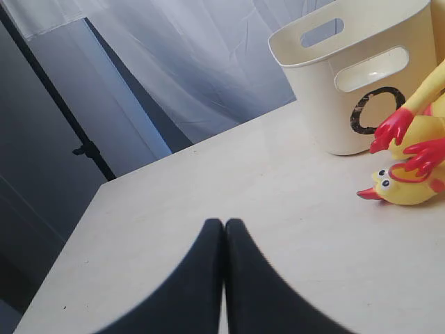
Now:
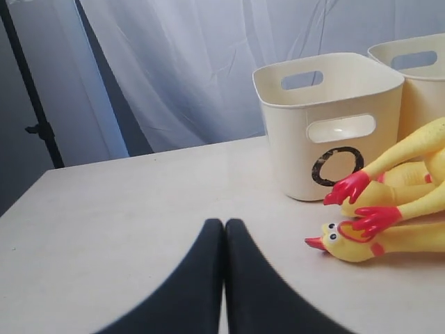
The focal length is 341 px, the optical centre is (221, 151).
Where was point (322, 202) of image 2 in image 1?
[369, 152]
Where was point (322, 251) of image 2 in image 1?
[379, 200]
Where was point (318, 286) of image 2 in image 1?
[381, 236]
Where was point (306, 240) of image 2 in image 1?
[358, 193]
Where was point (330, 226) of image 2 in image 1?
[381, 173]
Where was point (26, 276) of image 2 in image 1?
[103, 283]
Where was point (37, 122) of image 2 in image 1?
[81, 144]
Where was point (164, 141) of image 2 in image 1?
[201, 132]
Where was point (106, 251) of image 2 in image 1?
[168, 246]
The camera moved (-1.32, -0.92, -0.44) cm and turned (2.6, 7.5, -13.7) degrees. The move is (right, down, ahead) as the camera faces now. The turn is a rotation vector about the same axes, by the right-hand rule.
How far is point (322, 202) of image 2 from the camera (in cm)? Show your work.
Match in image 1: (369, 152)
Lens distortion: small
With the camera's turn undone = (369, 152) rotated by (-2.6, -7.5, 13.7) degrees = (313, 195)
Parallax in x = 313 - 322 = -9 px, too small to triangulate
Estimated depth ~ 46.4 cm
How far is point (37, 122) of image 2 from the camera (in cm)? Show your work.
Match in image 1: (81, 144)
Lens distortion: small
With the camera's turn undone = (81, 144) rotated by (-2.6, -7.5, 13.7) degrees = (31, 119)
Parallax in x = 31 - 37 = -6 px, too small to triangulate
Estimated depth ~ 87.1 cm
